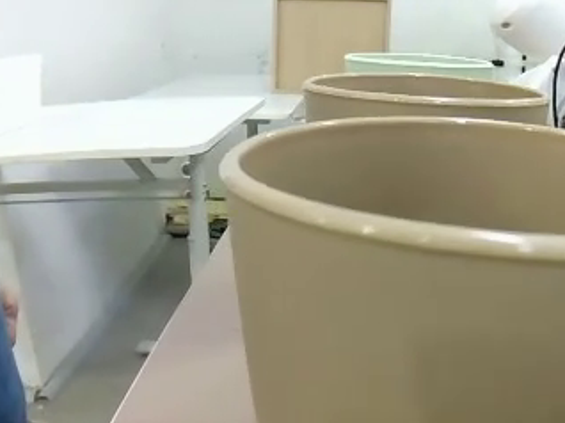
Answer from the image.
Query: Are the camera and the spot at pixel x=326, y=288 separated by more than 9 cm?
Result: Nope.
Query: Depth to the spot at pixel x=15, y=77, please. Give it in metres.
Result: 1.296 m.
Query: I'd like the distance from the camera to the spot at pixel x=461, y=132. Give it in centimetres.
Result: 12.3 cm.
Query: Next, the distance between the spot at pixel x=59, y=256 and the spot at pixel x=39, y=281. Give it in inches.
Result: 6.3 in.
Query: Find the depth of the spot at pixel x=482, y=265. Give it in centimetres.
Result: 5.7 cm.
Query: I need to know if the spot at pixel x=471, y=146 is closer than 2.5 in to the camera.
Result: Nope.
